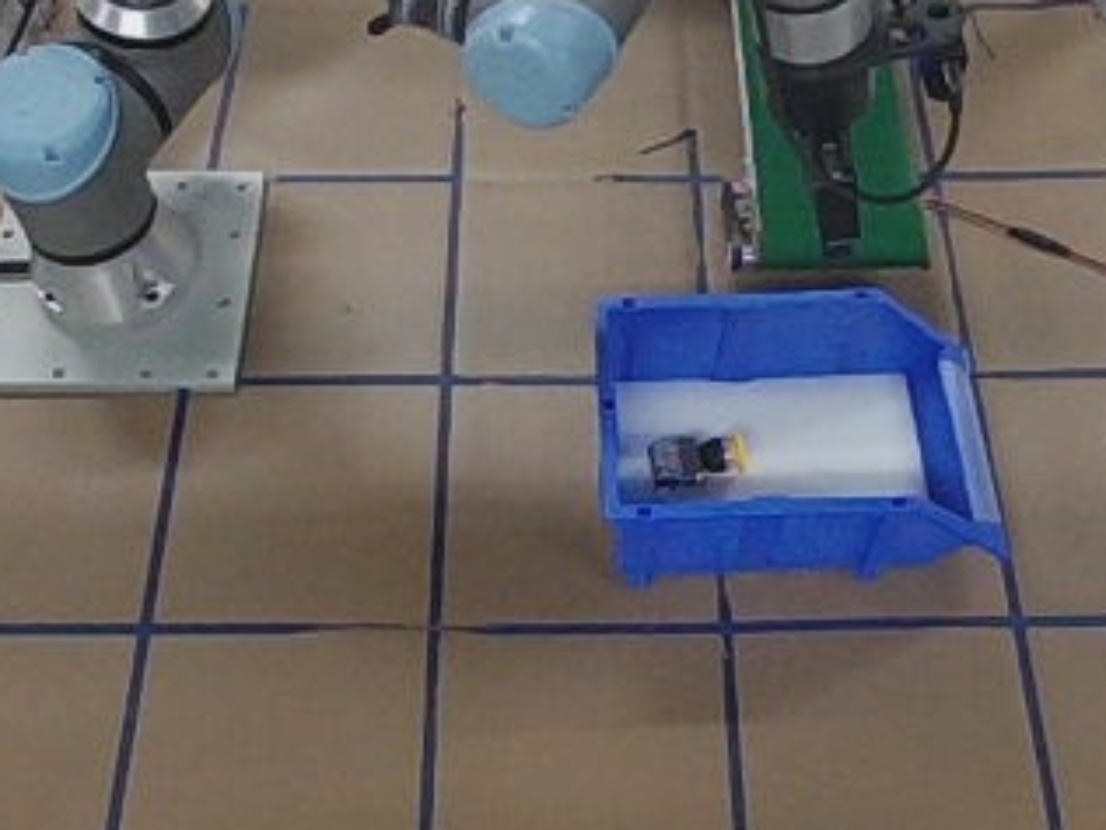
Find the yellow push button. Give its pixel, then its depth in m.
(673, 460), 1.073 m
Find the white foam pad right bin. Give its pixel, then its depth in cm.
(810, 439), 109.8 cm
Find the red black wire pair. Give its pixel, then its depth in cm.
(1009, 229), 126.3 cm
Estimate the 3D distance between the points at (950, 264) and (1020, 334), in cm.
9.7
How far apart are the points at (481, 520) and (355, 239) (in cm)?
33.3
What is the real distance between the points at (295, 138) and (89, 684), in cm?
59.2
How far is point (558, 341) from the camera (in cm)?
119.8
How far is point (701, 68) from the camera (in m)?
1.369
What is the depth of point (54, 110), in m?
1.027
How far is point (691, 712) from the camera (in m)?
1.026
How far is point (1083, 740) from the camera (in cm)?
100.6
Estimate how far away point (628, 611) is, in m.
1.065
